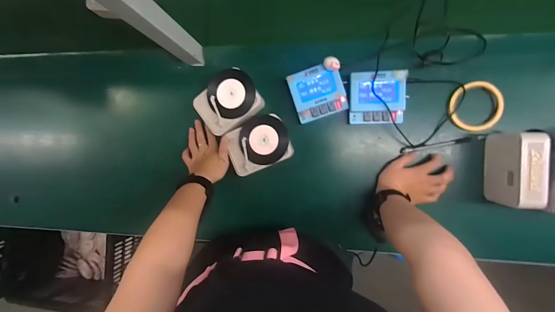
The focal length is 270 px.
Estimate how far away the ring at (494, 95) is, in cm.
53.4
